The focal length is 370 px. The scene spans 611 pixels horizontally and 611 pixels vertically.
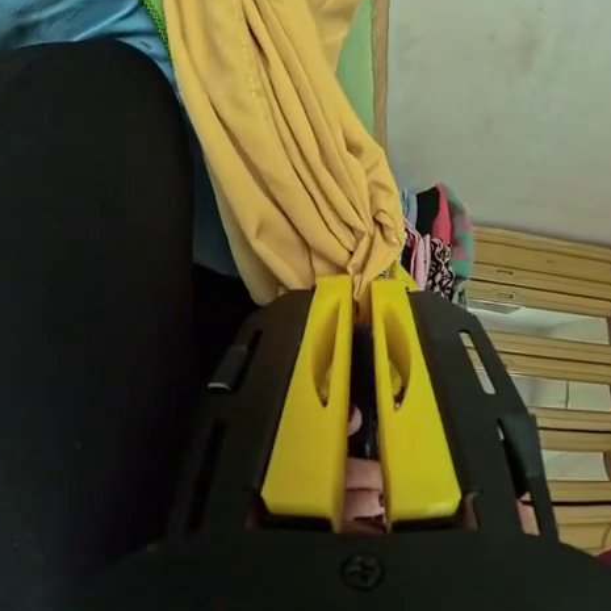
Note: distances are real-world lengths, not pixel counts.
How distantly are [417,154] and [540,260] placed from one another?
4.286ft

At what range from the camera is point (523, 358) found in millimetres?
2300

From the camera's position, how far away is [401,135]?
2061 millimetres

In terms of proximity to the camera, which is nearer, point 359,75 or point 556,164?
point 359,75

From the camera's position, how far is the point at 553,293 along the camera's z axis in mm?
2347

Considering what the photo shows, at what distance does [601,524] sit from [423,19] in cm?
321.0

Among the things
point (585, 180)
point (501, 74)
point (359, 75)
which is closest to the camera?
point (359, 75)

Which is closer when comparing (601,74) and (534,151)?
(601,74)

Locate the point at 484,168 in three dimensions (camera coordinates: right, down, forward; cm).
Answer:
(114.8, -89.5, 211.2)

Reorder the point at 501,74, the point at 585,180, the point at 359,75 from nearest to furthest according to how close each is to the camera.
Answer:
the point at 359,75, the point at 501,74, the point at 585,180

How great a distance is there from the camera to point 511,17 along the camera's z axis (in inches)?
44.40

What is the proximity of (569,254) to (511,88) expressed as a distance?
1586 millimetres

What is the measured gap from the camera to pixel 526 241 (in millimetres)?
2538

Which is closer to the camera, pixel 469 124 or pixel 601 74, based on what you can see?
pixel 601 74

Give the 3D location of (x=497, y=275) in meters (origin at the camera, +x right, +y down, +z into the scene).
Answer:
(1.423, -0.221, 2.496)

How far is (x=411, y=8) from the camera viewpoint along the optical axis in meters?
1.26

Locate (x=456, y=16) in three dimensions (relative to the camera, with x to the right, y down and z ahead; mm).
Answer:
(623, -1279, 1225)

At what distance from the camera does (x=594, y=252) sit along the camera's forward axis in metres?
2.37

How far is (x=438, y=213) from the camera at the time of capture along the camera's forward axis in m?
2.03

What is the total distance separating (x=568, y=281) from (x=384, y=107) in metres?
1.93

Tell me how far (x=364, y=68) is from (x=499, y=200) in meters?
1.74

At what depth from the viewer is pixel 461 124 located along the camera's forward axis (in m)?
1.83

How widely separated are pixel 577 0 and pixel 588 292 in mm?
2104
